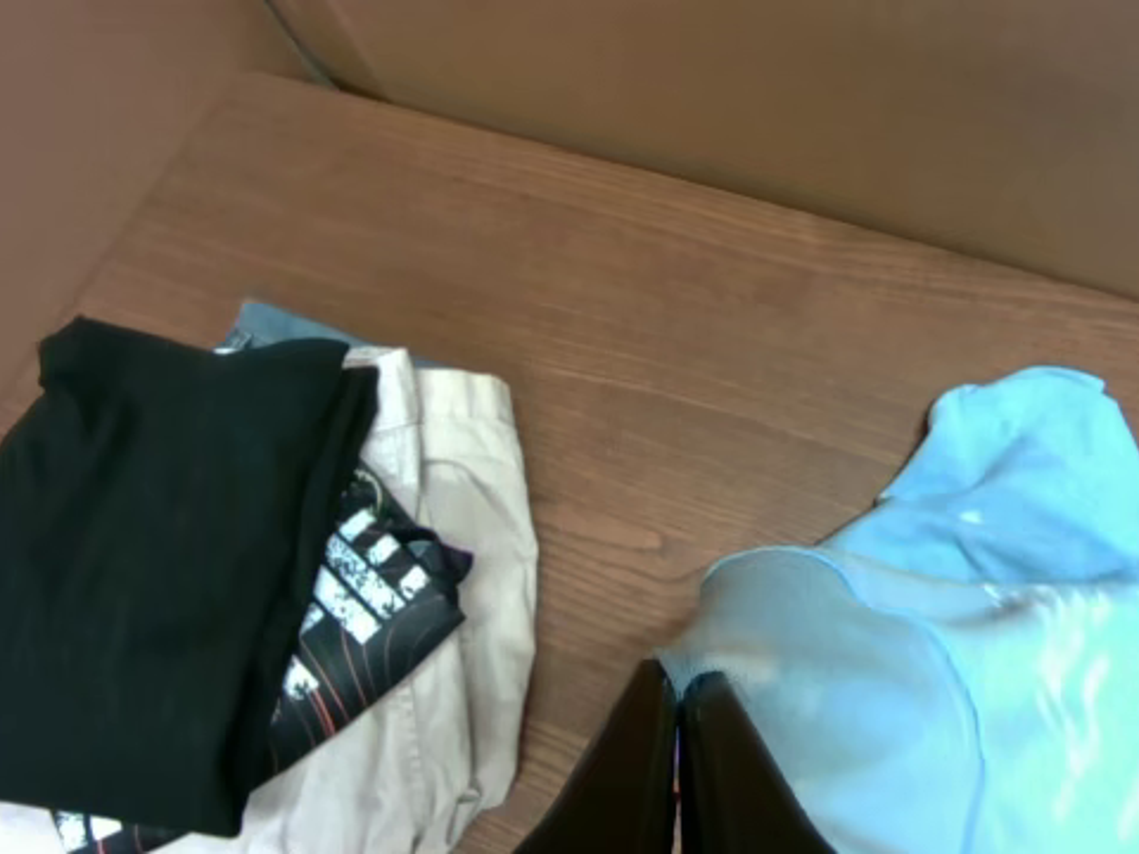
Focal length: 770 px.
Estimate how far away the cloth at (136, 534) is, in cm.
34.0
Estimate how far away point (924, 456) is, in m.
0.467
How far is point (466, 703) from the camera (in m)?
0.398
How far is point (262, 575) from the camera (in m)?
0.340
